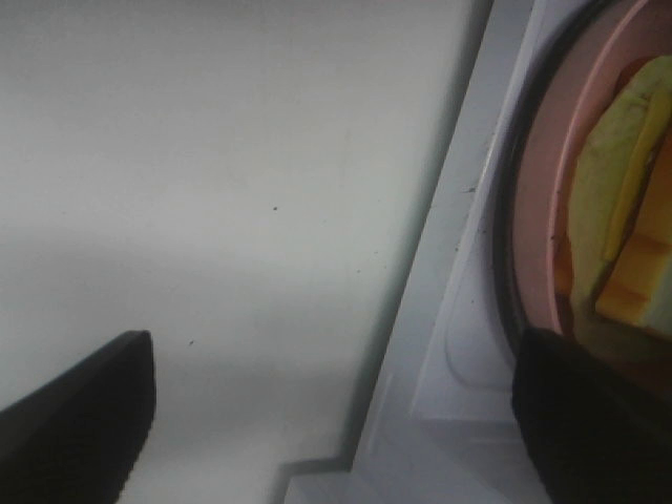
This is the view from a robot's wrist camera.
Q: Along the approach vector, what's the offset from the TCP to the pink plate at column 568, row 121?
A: The pink plate at column 568, row 121: 11.1 cm.
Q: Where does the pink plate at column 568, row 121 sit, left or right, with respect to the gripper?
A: Confirmed: right.
